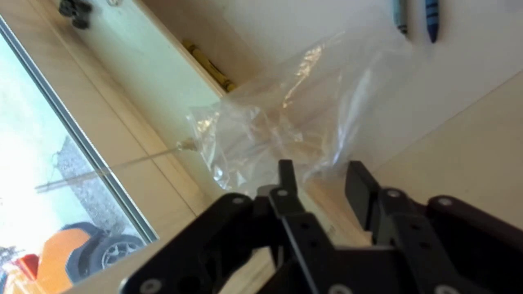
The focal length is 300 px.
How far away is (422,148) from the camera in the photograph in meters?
0.24

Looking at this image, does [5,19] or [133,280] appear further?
[5,19]

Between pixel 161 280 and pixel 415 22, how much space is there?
0.24 metres

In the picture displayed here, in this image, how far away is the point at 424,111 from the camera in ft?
0.78

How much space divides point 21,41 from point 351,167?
1.068 ft

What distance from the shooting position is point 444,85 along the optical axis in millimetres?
227

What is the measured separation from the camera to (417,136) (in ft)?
0.80

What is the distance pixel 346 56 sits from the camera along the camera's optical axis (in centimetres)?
26.0

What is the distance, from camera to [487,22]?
0.21 metres

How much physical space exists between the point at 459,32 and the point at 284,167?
0.17 meters

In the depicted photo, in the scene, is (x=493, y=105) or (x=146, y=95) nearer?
(x=493, y=105)

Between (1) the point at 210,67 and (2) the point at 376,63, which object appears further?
(1) the point at 210,67

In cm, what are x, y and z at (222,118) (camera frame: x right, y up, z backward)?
(-3.5, 2.5, -25.4)

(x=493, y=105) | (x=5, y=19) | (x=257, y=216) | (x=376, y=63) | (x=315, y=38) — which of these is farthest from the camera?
(x=5, y=19)

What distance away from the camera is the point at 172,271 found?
0.273 feet

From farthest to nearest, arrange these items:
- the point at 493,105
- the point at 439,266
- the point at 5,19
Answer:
the point at 5,19
the point at 493,105
the point at 439,266

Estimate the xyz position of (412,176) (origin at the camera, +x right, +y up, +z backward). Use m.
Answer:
(0.126, -0.024, -0.253)

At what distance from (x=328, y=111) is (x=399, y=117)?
60 millimetres

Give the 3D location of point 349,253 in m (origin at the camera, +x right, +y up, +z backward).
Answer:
(0.027, -0.033, -0.093)

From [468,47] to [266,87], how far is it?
16.1cm

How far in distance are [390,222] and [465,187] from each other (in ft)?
0.58

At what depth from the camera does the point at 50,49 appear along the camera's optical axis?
29.7 centimetres

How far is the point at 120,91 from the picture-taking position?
1.021 feet
